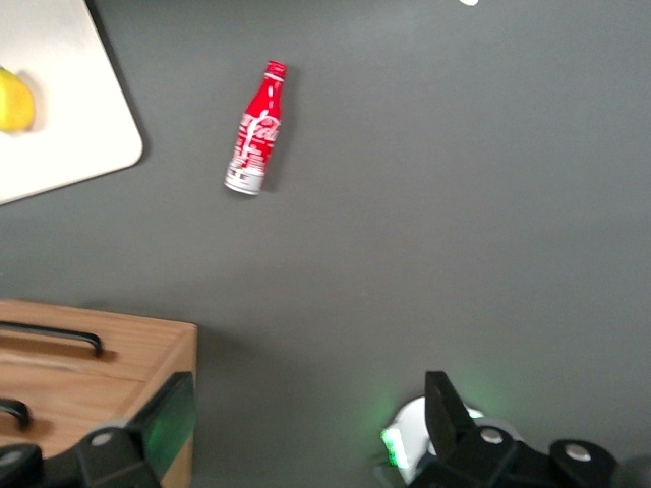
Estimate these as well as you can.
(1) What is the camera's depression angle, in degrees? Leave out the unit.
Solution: 73
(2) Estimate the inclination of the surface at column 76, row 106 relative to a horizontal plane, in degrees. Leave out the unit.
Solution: 1
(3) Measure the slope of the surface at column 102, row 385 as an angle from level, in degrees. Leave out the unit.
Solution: 89
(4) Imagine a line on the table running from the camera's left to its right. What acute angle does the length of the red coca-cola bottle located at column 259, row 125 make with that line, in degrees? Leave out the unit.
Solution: 70
